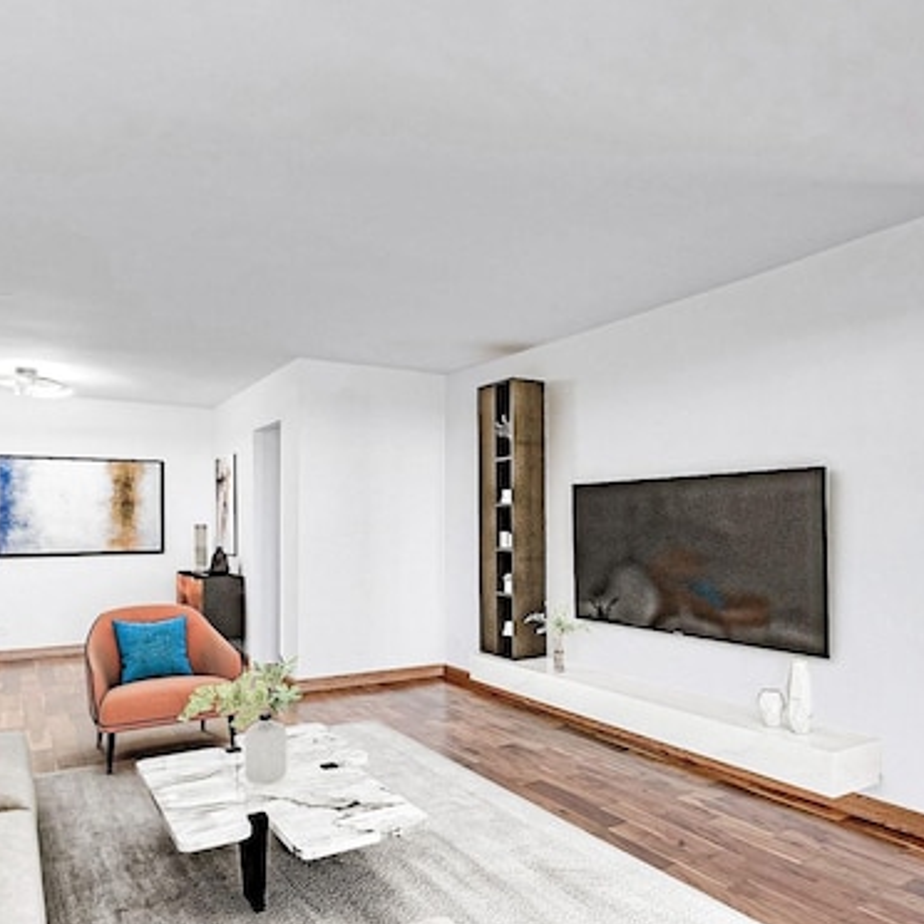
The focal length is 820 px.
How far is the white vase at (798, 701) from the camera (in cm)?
373.0
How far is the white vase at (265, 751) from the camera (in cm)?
306.6
